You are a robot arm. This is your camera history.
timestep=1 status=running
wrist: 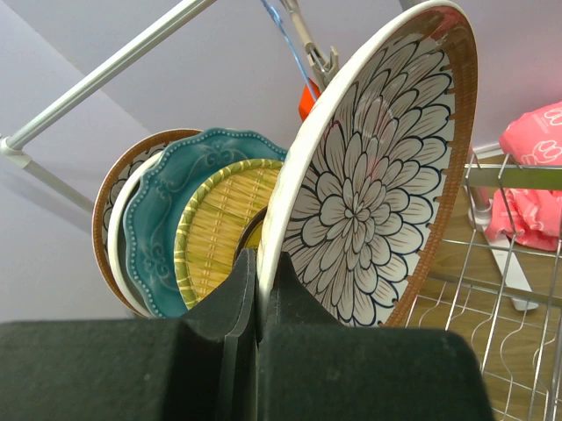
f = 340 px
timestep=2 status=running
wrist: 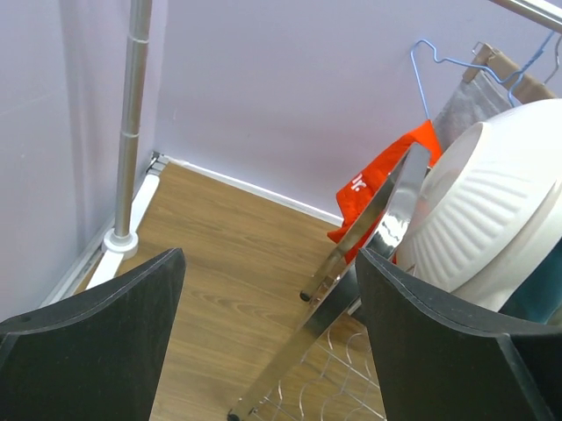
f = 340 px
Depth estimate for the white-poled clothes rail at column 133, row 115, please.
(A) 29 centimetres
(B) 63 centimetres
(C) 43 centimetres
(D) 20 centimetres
C

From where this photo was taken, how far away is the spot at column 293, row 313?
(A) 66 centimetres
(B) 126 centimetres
A

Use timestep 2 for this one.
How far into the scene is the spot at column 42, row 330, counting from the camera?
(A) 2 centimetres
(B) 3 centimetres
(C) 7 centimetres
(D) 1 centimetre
C

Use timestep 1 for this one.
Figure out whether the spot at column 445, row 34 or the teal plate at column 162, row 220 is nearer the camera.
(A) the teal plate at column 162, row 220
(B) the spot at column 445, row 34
B

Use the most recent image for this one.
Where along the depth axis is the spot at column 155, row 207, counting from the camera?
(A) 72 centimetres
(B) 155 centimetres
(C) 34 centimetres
A

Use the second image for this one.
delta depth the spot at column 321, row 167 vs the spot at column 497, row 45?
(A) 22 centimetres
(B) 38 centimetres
A

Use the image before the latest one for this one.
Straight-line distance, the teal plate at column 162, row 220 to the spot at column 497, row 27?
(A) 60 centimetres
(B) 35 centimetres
A

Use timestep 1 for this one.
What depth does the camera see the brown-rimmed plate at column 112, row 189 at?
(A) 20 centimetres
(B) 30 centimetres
B

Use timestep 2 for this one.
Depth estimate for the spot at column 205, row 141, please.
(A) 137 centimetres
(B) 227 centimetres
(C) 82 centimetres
C

